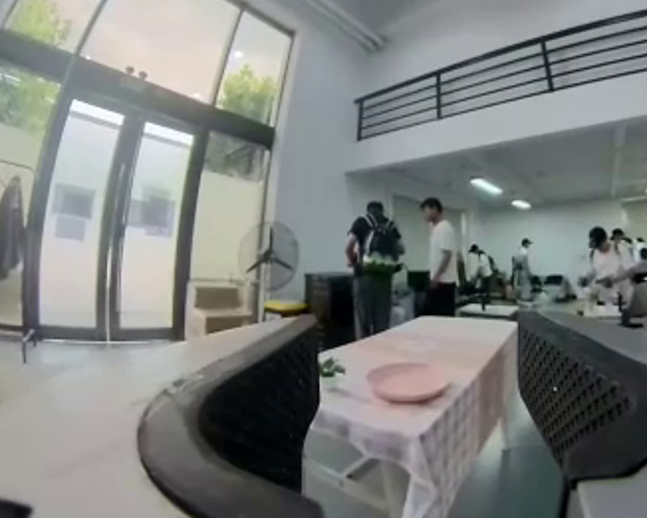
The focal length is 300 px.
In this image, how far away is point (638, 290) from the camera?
166.4 cm

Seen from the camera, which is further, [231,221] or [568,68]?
[231,221]

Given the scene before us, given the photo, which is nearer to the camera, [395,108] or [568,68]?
[568,68]

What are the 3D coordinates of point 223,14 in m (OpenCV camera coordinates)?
(-1.648, -3.201, 3.431)

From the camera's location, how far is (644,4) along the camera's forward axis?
1227 mm

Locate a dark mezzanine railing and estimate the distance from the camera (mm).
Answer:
(610, 50), 1698 mm

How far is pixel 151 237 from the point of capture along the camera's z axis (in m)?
3.411

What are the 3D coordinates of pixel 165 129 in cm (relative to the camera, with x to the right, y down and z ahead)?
(-191.8, -136.8, 333.7)

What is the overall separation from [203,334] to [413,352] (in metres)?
2.332

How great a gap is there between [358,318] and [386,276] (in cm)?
48.8

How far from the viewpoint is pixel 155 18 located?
9.655 feet

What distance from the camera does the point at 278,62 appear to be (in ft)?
13.371

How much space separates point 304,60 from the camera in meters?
4.010

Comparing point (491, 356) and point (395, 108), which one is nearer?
point (491, 356)

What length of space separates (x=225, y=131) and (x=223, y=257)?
5.073 ft

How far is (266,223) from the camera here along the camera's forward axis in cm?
381.8

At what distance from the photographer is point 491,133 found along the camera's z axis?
2797 mm

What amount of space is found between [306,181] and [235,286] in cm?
171.9
